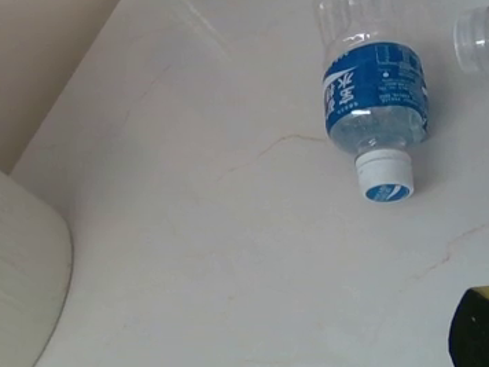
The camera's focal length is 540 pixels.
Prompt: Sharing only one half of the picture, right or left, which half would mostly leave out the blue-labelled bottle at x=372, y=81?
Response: Left

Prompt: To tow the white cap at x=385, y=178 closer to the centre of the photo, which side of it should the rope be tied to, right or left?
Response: Left

